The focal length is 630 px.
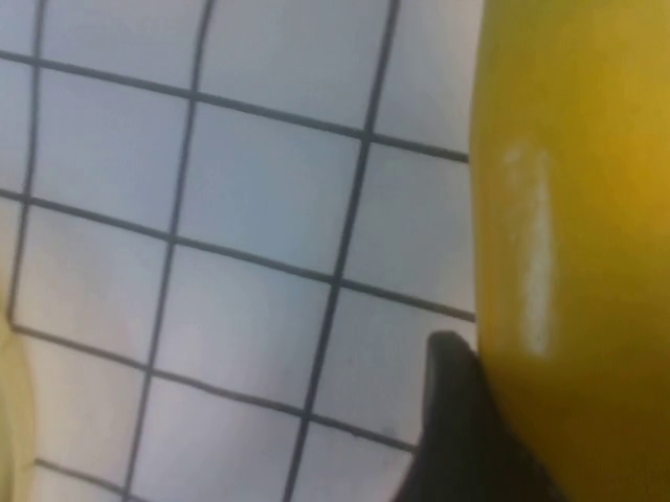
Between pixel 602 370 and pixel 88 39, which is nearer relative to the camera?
pixel 602 370

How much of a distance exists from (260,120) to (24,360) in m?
0.120

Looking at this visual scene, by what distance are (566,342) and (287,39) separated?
0.487ft

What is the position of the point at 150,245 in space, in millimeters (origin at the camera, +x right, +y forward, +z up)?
(-63, 219, 7)

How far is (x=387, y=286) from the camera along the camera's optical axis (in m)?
0.199

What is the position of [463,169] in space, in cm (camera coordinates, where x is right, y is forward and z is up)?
(3.9, 19.0, 2.8)

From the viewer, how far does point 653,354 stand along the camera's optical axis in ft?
0.287

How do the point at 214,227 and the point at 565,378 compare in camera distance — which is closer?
the point at 565,378

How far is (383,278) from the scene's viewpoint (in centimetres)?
19.9

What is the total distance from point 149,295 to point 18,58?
0.319 feet

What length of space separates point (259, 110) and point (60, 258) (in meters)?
0.088

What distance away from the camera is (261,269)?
0.688 feet

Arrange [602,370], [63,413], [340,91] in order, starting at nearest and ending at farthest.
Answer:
[602,370]
[340,91]
[63,413]

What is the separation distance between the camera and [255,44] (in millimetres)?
207

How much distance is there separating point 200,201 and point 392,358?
0.083 metres

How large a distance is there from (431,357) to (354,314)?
9.3 cm

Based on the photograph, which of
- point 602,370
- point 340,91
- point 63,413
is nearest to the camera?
point 602,370

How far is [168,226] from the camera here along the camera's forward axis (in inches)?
8.56

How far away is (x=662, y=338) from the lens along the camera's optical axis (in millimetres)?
87

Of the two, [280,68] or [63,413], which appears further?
[63,413]

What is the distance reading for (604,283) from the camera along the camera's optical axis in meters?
0.090

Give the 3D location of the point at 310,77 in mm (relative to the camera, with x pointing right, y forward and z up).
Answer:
(-7, 204, 60)

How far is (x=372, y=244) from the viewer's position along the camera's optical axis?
7.86 inches
